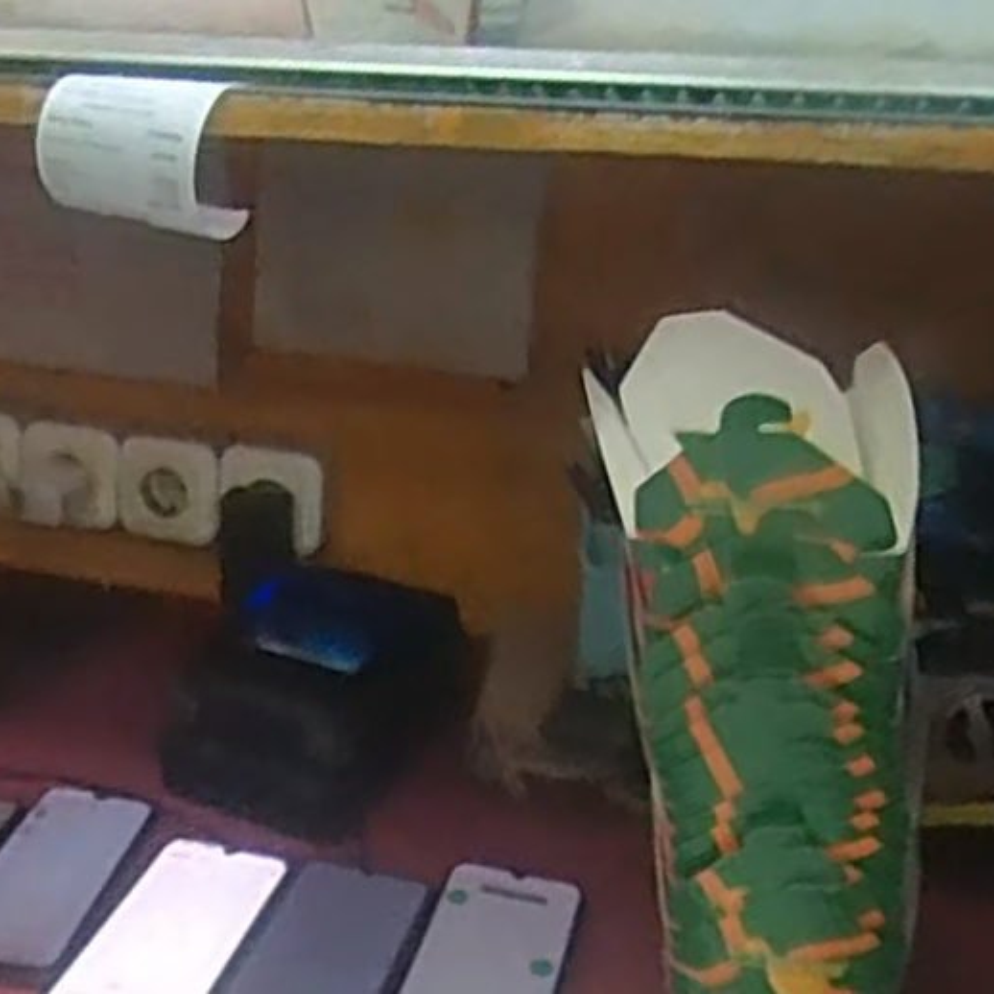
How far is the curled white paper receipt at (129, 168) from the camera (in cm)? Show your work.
Opposite edges: (51, 87), (244, 227)
Actual size ~ 10.7 cm
Apparent size = sqrt((244 - 51)**2 + (227 - 87)**2) = 238 px
Focal length ~ 1410 px
Distance = focal length * actual size / apparent size = 1410 * 10.7 / 238 = 63.4 cm
